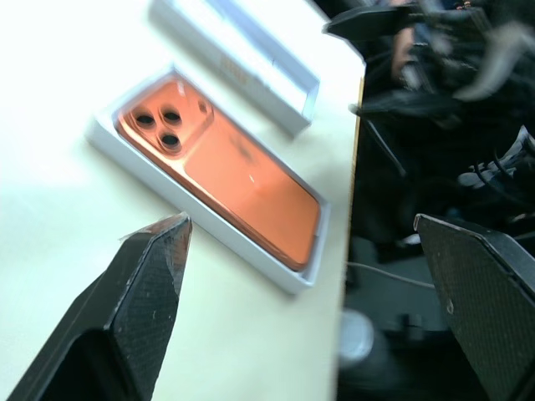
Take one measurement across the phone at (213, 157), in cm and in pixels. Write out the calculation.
True span ≈ 15.5 cm
Endpoints: (142, 98), (313, 240)
Span in the image = √((313 − 142)² + (240 − 98)²) = 222 px
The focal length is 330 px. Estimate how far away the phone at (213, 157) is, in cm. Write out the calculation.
Distance = focal length × true span / span in the image = 330 × 15.5 / 222 = 23.0 cm
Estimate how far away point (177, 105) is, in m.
0.232
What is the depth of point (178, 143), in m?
0.212
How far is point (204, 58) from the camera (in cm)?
30.1
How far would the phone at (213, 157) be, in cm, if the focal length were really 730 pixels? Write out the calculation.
Distance = focal length × true span / span in the image = 730 × 15.5 / 222 = 51.0 cm
